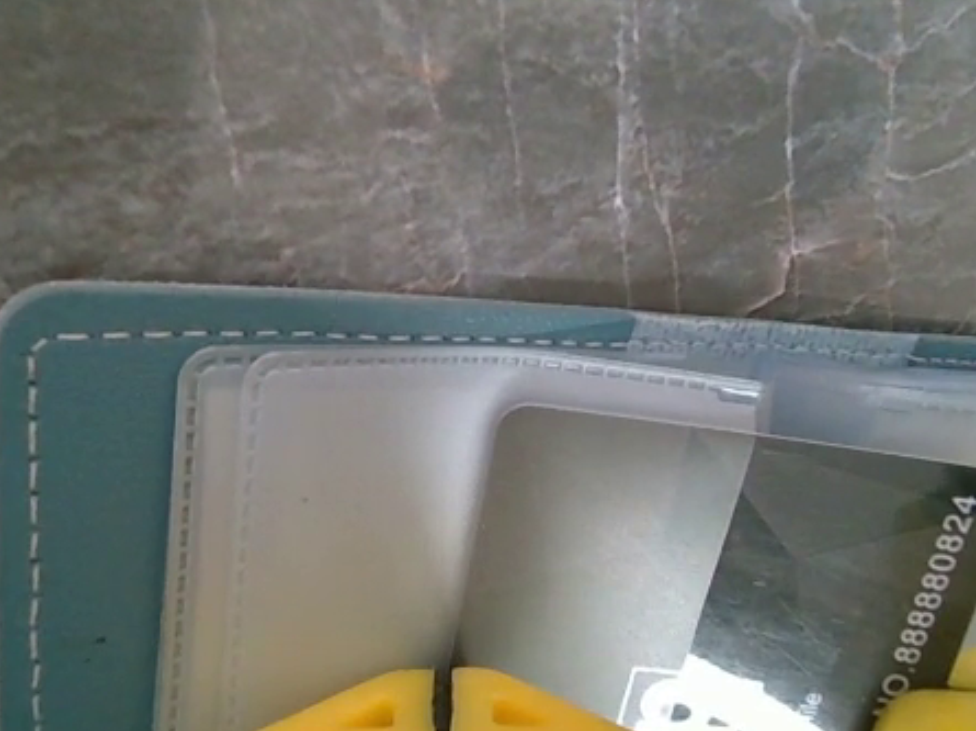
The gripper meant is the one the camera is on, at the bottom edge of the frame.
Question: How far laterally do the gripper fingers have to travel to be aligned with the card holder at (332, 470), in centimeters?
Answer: Probably 1.0 centimeters left.

